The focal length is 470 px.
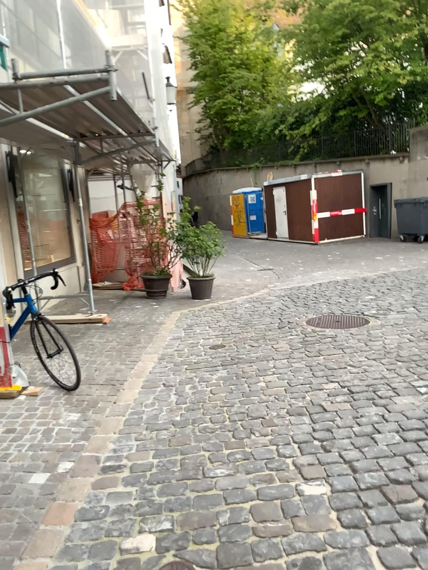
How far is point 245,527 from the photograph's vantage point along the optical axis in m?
2.14

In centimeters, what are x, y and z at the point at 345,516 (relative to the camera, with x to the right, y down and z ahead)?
(60, 107, 216)

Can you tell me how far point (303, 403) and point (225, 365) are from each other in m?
1.08

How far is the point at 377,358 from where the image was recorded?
4.17 m

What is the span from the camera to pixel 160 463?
108 inches

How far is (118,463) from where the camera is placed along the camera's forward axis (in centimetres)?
276

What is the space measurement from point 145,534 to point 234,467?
651 millimetres

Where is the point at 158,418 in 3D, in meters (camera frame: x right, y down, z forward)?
(-0.39, 0.94, 3.30)

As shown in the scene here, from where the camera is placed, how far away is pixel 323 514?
7.19 feet

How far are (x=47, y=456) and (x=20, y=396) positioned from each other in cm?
103

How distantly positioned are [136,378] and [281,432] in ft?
5.13

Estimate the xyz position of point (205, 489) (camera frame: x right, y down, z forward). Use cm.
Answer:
(-5, 107, 245)

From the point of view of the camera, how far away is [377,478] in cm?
242

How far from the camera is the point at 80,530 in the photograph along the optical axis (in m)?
2.21

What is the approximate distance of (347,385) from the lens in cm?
363

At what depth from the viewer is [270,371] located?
160 inches
